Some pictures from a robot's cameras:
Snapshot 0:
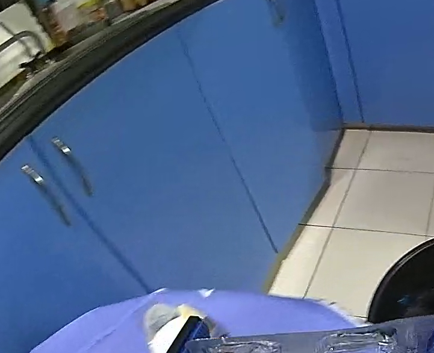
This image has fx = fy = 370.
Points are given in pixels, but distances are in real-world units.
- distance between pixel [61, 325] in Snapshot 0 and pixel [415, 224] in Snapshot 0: 971 millimeters
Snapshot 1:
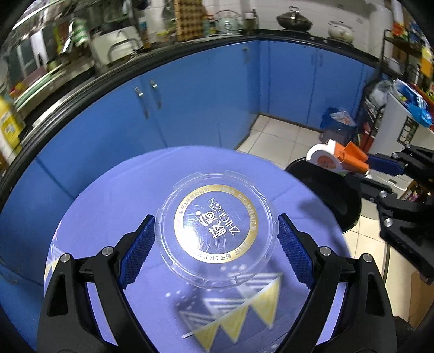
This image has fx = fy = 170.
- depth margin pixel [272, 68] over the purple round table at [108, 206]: 826 millimeters
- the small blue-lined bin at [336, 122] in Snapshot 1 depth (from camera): 911 millimeters
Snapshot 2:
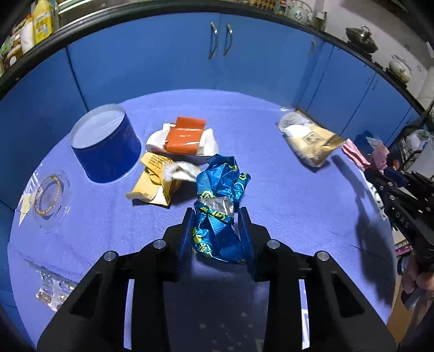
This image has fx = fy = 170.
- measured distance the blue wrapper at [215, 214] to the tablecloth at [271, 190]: 92 millimeters
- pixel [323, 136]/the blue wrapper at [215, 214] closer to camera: the blue wrapper at [215, 214]
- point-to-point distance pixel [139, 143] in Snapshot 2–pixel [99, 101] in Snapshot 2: 227 millimeters
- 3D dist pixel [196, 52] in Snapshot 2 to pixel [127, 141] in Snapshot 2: 355 millimeters
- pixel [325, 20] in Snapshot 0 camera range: 1246 millimeters
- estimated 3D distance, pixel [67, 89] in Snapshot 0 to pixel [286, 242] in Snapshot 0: 799 millimeters
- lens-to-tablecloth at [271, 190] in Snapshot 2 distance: 171 millimeters
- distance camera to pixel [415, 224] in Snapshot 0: 988 millimeters
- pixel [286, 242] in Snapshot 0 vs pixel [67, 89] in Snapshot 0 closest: pixel [67, 89] in Snapshot 0
